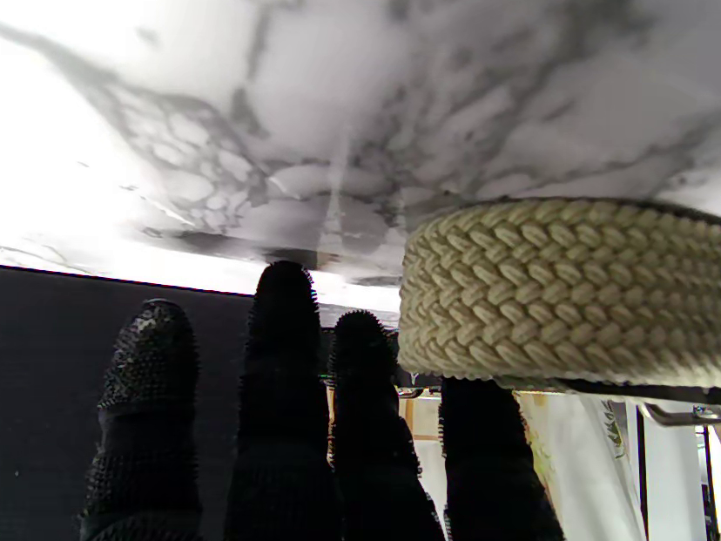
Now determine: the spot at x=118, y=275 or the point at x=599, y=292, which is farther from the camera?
the spot at x=118, y=275
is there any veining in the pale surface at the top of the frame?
Yes, it has grey marble-style veins running through it.
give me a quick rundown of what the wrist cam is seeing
Black textured gripper fingers reach up from the bottom toward a white and grey marbled surface. A beige braided band sits on the right, with a dark flat area on the left. Some bright, cluttered background shows at the lower right.
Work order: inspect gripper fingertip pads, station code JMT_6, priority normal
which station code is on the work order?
JMT_6
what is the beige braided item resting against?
the marbled surface
